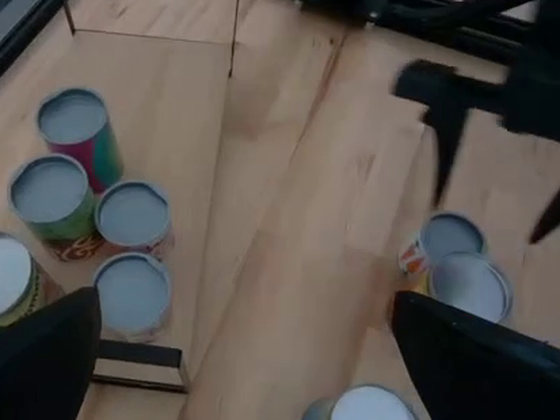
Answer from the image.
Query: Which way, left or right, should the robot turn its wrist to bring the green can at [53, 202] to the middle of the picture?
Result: left
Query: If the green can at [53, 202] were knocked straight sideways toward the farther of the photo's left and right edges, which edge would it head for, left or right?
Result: right
